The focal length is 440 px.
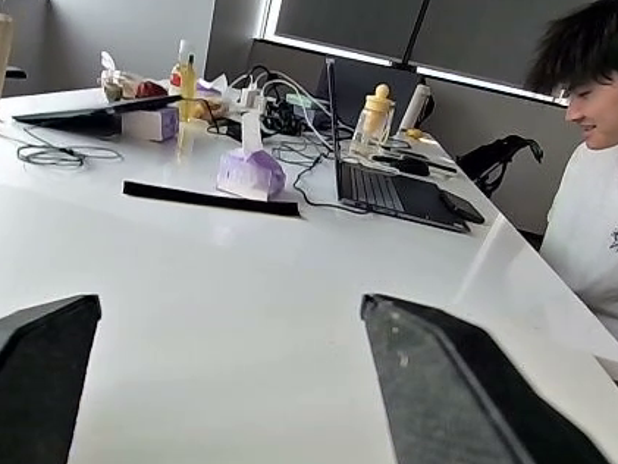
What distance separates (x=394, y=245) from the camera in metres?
0.687

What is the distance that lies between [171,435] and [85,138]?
686 mm

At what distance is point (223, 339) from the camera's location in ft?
1.230

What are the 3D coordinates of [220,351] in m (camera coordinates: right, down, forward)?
(-0.073, 0.100, 0.359)

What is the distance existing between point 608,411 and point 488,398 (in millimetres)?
463

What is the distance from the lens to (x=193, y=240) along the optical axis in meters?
0.533

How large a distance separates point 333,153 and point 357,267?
60.3 centimetres

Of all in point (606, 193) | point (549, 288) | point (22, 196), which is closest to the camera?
point (22, 196)

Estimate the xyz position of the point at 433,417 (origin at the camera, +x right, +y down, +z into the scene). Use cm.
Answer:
(2.0, 3.0, 7.2)

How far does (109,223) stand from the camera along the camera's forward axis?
0.516 metres

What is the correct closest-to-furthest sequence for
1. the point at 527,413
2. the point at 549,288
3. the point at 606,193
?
the point at 527,413
the point at 549,288
the point at 606,193

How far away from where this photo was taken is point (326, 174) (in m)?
0.967

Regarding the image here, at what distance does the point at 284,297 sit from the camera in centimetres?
46.7

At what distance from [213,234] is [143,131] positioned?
0.452 m

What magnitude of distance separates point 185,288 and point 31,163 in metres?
0.380

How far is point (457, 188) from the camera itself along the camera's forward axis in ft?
3.681

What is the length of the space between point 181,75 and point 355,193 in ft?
1.857

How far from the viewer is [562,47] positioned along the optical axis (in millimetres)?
828

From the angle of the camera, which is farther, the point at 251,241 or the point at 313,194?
the point at 313,194

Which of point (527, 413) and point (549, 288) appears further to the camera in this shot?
point (549, 288)

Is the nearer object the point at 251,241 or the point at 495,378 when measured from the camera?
the point at 495,378

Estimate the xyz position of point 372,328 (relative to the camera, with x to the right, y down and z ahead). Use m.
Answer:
(0.014, 0.021, 0.100)

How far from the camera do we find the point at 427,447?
72mm
